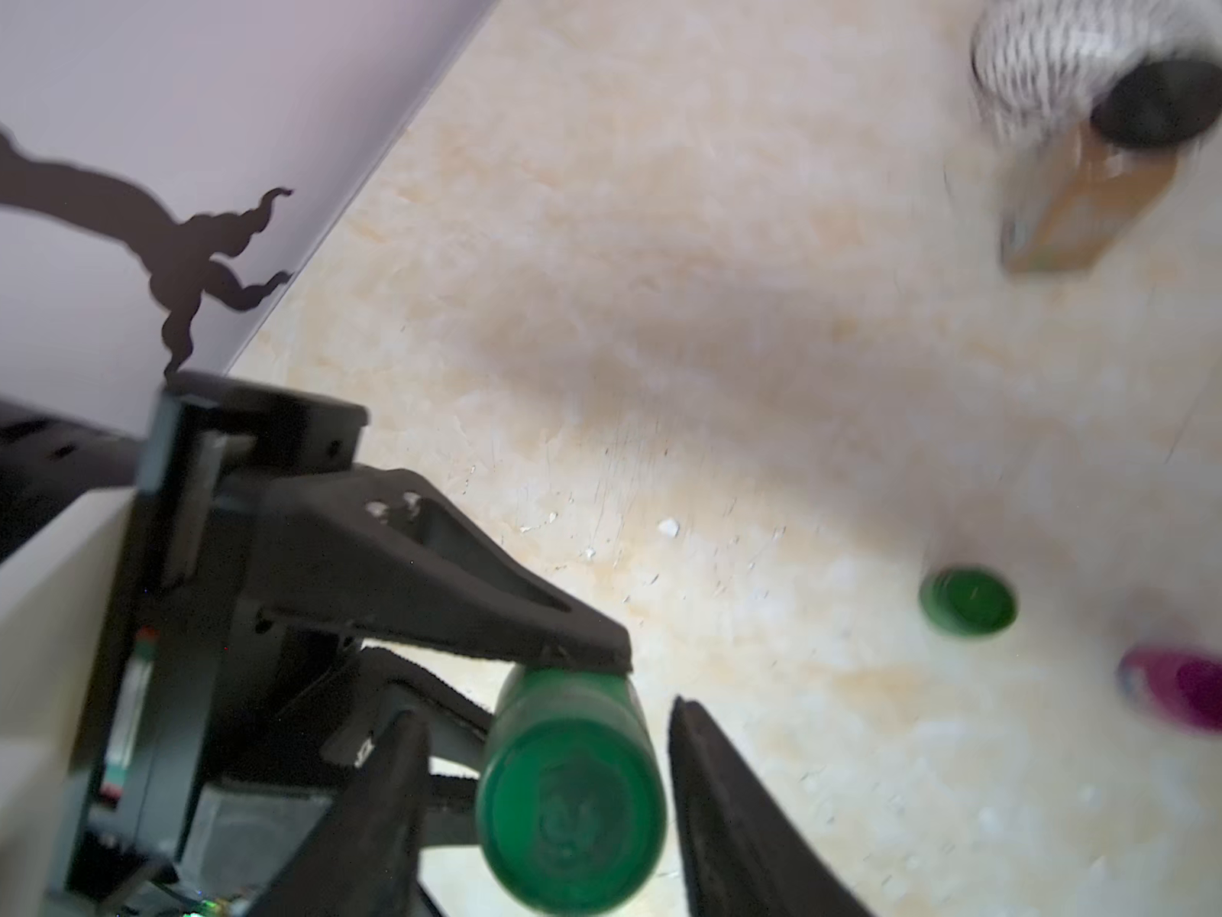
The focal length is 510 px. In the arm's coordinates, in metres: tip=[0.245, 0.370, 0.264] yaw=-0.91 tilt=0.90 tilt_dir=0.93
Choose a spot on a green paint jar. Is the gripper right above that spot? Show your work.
Green paint jar: at (560, 694)
Spot straight below the gripper: (548, 734)
Gap right in the picture ≈ 0.004 m
Gap up in the picture ≈ 0.006 m
Picture right, in the arm's axes = (cos(yaw), sin(yaw)) = (cos(-0.91), sin(-0.91)) = (0.614, -0.790)
Picture up, in the arm's axes = (-sin(yaw), cos(yaw)) = (0.790, 0.614)
Move = gap right × picture right + gap up × picture up = 0.004 × (0.614, -0.790) + 0.006 × (0.790, 0.614) = (0.007, 0.001) m
New position = tip + move = (0.245, 0.370) + (0.007, 0.001) = (0.252, 0.371) m
Length of the move = √(0.007² + 0.001²) = 0.007 m
Lined up (within 0.02 m)? 0.007 < 0.02, so yes
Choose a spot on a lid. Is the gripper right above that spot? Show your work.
Lid: at (568, 818)
Spot straight below the gripper: (548, 734)
Gap right in the picture ≈ 0.005 m
Gap up in the picture ≈ -0.011 m
Picture right, in the arm's axes = (cos(yaw), sin(yaw)) = (cos(-0.91), sin(-0.91)) = (0.614, -0.790)
Picture up, in the arm's axes = (-sin(yaw), cos(yaw)) = (0.790, 0.614)
Move = gap right × picture right + gap up × picture up = 0.005 × (0.614, -0.790) + (-0.011) × (0.790, 0.614) = (-0.006, -0.011) m
New position = tip + move = (0.245, 0.370) + (-0.006, -0.011) = (0.239, 0.359) m
Length of the move = √((-0.006)² + (-0.011)²) = 0.013 m
Lined up (within 0.02 m)? 0.013 < 0.02, so yes
